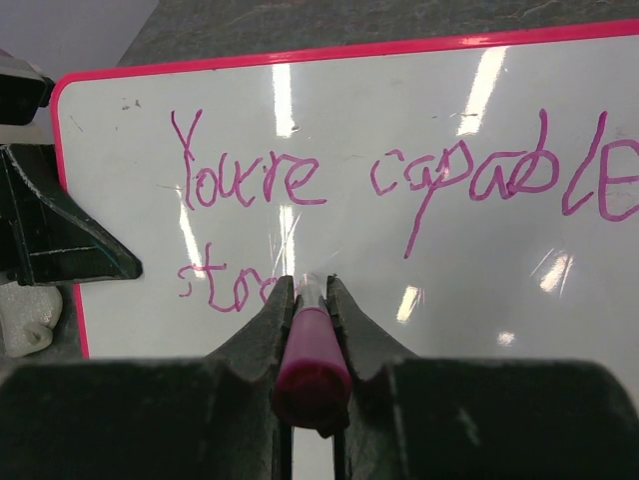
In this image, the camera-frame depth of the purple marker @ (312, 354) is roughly 0.076 m.
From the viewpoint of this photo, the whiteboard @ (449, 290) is 0.199 m away.
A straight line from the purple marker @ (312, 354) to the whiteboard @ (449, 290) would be 0.141 m long.
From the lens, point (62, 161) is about 0.276 m away.
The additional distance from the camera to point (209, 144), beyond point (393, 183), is 0.033 m.
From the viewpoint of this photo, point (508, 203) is 0.183 m away.
